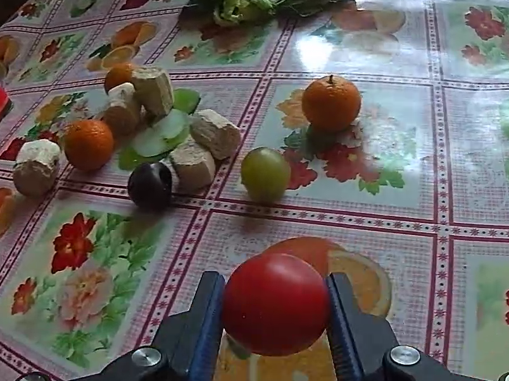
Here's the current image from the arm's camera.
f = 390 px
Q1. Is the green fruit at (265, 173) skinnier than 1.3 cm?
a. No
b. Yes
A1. a.

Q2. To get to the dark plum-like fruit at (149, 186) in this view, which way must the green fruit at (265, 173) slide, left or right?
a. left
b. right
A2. a.

